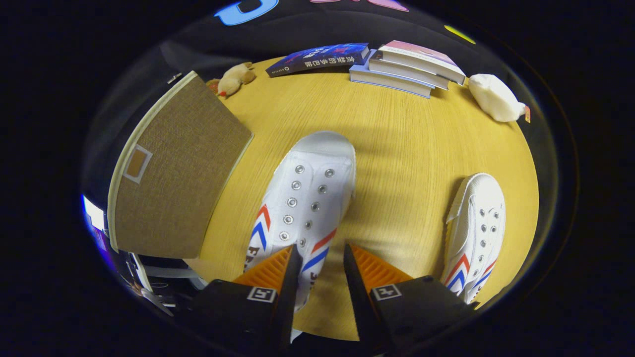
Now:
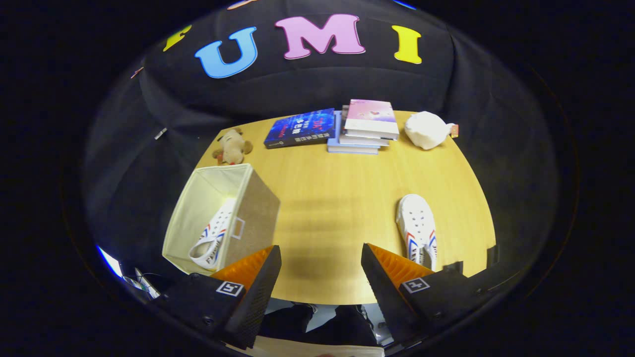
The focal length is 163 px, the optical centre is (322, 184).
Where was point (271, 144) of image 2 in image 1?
[275, 71]
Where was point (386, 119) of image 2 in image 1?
[444, 60]
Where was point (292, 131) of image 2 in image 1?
[305, 56]
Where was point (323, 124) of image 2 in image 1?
[348, 49]
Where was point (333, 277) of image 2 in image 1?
hidden
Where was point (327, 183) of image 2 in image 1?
[335, 120]
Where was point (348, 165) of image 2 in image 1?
[378, 101]
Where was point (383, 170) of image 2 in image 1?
[437, 121]
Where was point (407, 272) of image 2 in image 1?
on the gripper
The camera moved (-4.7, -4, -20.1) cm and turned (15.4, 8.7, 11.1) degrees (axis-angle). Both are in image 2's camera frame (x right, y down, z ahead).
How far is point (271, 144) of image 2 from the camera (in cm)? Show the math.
Same point in image 1: (275, 71)
Lens distortion: too large to triangulate
Depth ~ 56.0 cm
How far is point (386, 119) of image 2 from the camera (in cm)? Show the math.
Same point in image 1: (444, 60)
Lens distortion: too large to triangulate
Depth ~ 46.0 cm
